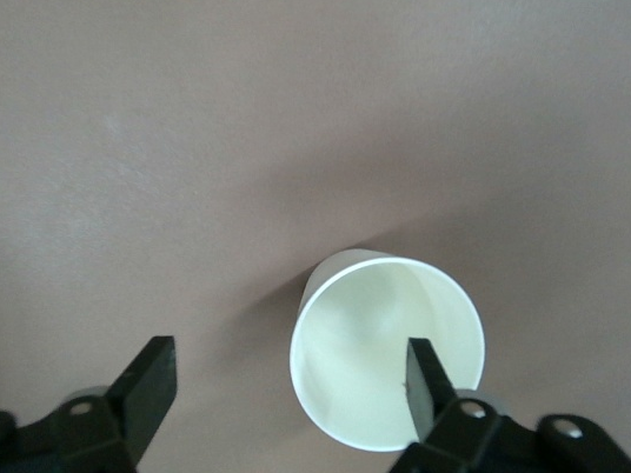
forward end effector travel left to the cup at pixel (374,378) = 5.9 cm
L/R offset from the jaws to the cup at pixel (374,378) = right: 3.8 cm
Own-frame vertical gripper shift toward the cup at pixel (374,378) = down
